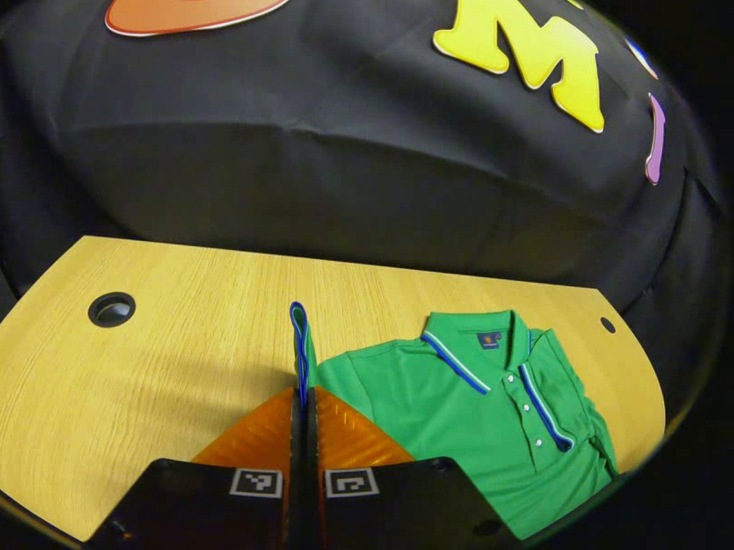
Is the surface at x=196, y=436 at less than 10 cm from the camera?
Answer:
no
